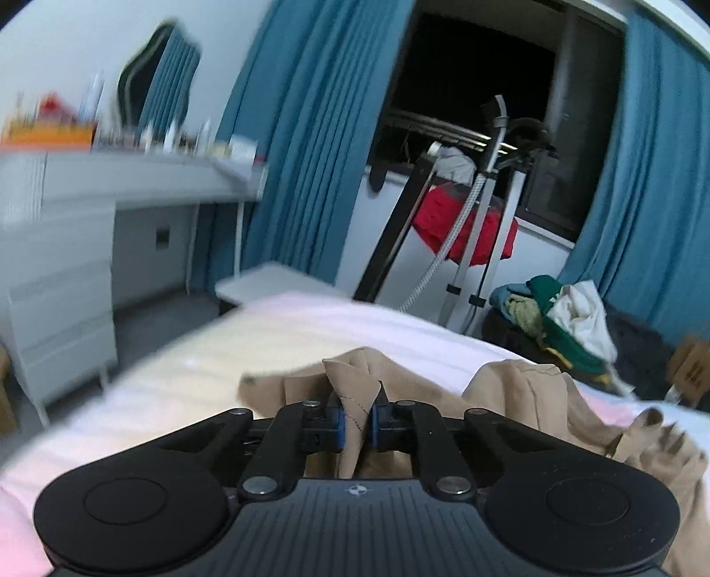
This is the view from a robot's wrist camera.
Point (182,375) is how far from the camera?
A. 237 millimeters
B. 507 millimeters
A.
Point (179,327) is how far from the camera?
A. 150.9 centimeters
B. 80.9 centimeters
A.
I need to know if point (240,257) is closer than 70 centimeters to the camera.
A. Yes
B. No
B.
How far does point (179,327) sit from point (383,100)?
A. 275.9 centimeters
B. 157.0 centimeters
B.
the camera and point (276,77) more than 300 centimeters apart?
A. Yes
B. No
B.
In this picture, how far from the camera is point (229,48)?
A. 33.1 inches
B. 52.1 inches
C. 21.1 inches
B.
